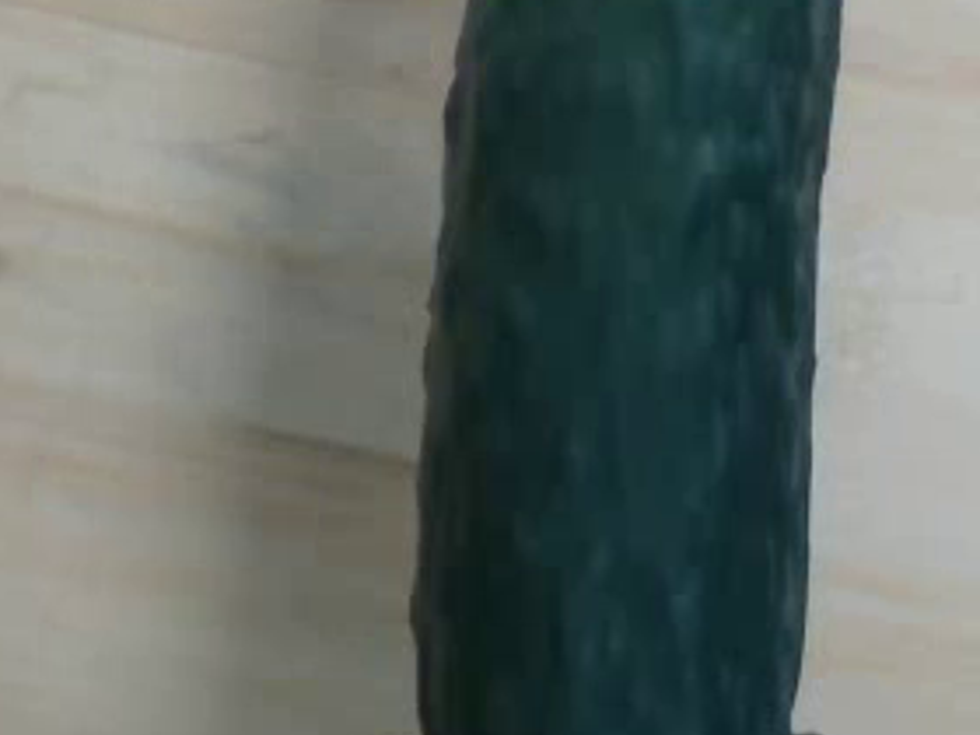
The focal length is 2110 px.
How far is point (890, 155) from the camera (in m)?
0.276
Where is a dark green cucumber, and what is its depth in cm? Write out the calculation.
Position in the image: (607, 614)
Edge pixels: (420, 468), (808, 485)
Size in the image = √((808 − 420)² + (485 − 468)²) = 388 px
True size ≈ 3.3 cm
Depth = focal length × true size / size in the image = 2110 × 3.3 / 388 = 17.9 cm
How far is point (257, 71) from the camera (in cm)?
26.3
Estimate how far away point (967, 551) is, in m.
0.263
